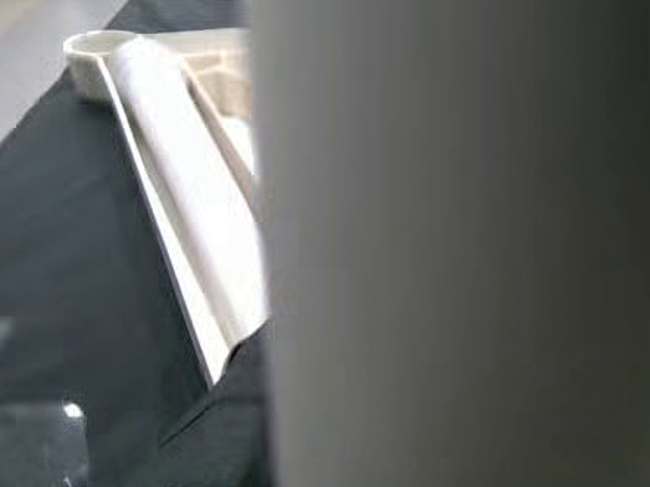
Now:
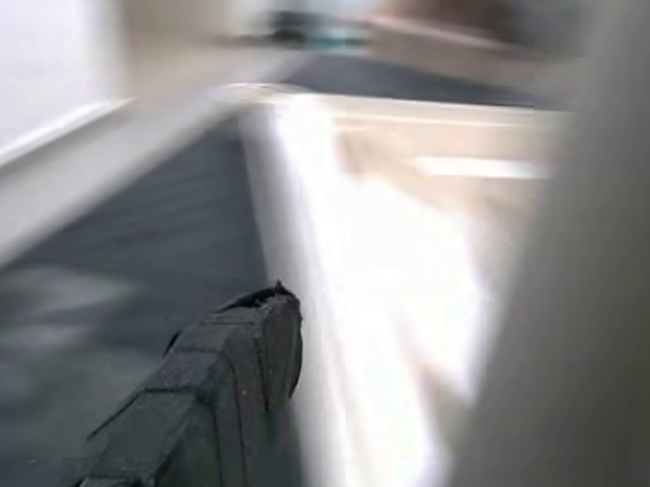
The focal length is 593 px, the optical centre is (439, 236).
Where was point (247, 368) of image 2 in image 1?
on the gripper
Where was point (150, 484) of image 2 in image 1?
on the gripper
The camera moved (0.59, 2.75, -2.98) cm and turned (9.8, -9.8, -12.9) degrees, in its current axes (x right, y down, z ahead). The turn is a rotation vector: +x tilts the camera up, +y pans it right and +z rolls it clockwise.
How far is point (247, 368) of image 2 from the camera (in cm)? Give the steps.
In image 1: it moves with the camera, so can't triangulate
Estimated depth ≈ 8.2 cm
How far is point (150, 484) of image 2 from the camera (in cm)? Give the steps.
In image 1: it moves with the camera, so can't triangulate
Estimated depth ≈ 6.0 cm
